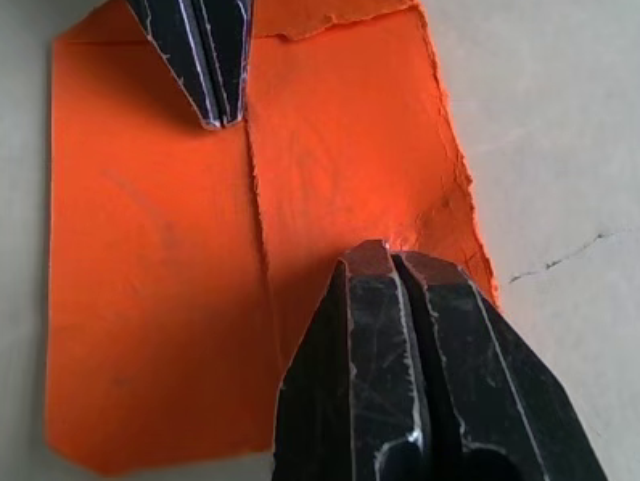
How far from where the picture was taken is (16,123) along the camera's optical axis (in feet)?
0.39

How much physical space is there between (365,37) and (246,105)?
2.8cm

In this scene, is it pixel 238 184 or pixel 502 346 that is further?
pixel 238 184

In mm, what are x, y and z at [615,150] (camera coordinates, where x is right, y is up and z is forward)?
(57, 17, 118)

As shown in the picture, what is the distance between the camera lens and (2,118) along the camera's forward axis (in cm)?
11.8

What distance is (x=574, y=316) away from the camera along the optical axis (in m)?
0.11

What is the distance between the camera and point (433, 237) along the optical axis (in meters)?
0.11

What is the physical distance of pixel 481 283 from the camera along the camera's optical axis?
0.11 m

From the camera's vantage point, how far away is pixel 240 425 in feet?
0.33

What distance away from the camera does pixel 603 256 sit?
111 millimetres

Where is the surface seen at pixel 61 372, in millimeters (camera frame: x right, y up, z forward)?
(-41, -21, 104)

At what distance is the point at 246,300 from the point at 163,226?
2.0 centimetres

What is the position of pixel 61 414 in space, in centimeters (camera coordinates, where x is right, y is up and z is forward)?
(-4.0, -2.7, 10.2)

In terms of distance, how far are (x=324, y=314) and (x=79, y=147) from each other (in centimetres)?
6.6

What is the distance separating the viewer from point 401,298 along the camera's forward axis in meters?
0.08

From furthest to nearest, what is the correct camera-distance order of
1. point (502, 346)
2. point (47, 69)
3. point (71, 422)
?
point (47, 69) > point (71, 422) > point (502, 346)

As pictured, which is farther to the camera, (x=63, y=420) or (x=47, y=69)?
(x=47, y=69)

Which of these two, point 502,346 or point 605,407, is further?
point 605,407

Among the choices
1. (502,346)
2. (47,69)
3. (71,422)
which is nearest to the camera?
(502,346)

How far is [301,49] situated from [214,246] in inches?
1.71

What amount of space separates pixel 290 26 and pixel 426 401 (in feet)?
0.28

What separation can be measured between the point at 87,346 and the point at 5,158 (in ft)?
0.13

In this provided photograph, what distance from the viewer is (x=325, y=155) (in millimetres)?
115
